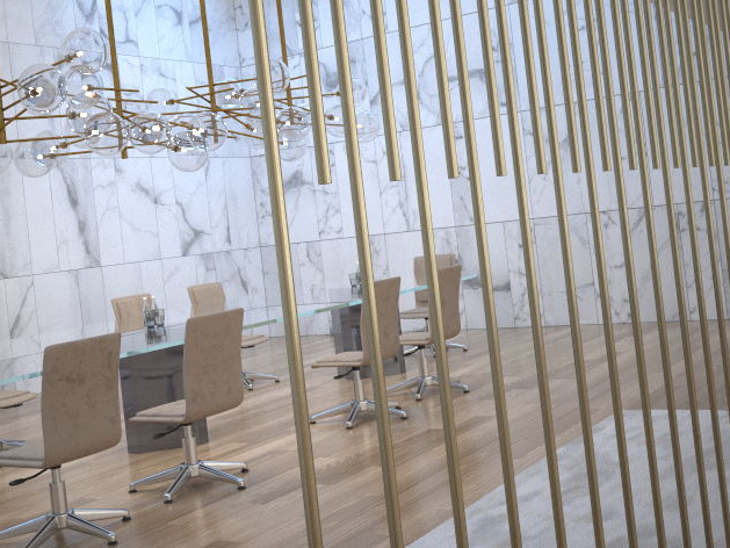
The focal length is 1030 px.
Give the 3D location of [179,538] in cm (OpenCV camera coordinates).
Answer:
(-89, 126, 496)

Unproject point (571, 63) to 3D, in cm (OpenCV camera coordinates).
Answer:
(231, -237, 1161)

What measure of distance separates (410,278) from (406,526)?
17.4 feet

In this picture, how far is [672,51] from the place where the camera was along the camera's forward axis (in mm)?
3621

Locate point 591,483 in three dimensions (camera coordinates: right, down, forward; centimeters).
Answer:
(56, 52, 266)

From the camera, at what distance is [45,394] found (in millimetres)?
4775

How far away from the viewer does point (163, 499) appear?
5.72 metres

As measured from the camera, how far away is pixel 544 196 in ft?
39.2

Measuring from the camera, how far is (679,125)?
3.64 m

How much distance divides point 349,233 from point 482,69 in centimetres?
275

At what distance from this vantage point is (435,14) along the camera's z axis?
6.94ft

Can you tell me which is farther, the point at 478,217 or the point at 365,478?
the point at 365,478

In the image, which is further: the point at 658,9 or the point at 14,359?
the point at 14,359

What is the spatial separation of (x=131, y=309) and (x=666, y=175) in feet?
20.9

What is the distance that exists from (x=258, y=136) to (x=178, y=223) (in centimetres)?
455

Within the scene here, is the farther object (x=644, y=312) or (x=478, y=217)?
(x=644, y=312)

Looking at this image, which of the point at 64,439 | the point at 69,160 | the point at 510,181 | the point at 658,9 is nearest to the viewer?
the point at 658,9

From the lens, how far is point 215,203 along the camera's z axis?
13395 millimetres

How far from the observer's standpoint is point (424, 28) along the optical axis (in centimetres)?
1252

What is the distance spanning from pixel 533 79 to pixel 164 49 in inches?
428

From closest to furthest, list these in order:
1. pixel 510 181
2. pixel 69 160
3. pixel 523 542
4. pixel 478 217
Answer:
1. pixel 478 217
2. pixel 523 542
3. pixel 69 160
4. pixel 510 181

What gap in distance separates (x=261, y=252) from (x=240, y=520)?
30.0 feet

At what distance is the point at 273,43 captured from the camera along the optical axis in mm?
13714
